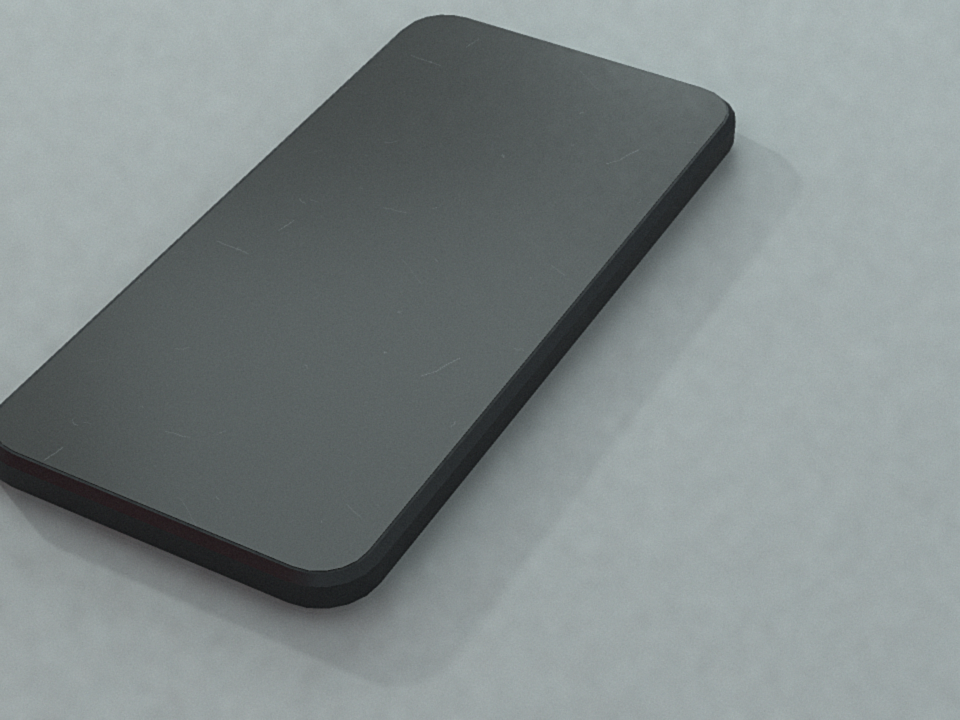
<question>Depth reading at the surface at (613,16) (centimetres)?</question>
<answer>Around 50.3 cm.</answer>
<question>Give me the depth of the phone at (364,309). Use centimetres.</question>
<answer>41.2 cm from the camera.</answer>
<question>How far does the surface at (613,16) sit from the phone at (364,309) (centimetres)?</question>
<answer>Around 12.4 cm.</answer>
